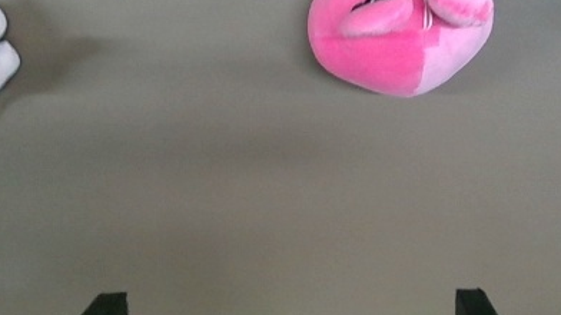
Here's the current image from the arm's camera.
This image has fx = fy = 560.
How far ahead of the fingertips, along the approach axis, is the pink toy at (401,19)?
Estimated 31.1 cm.
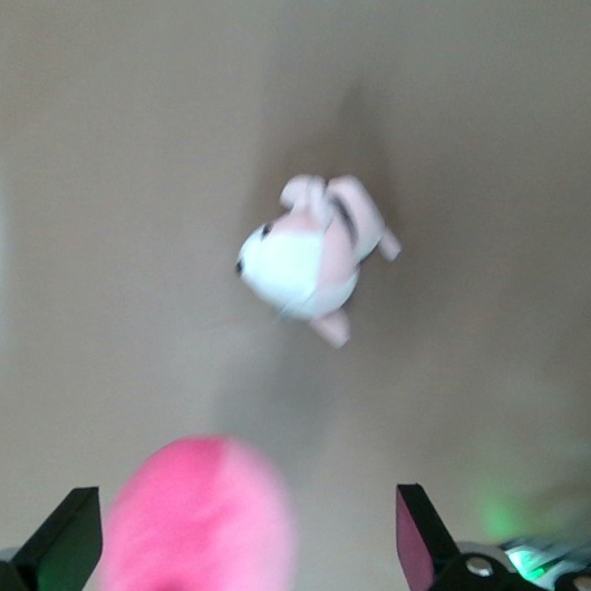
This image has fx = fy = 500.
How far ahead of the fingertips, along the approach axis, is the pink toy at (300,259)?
Estimated 29.8 cm.
